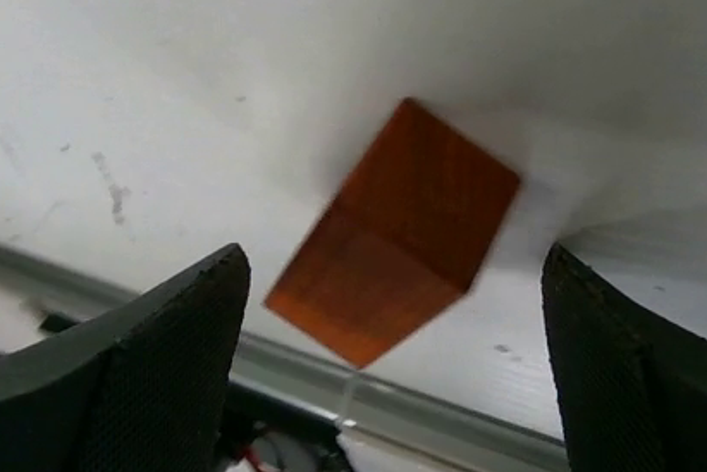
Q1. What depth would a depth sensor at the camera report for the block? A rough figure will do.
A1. 13 cm.

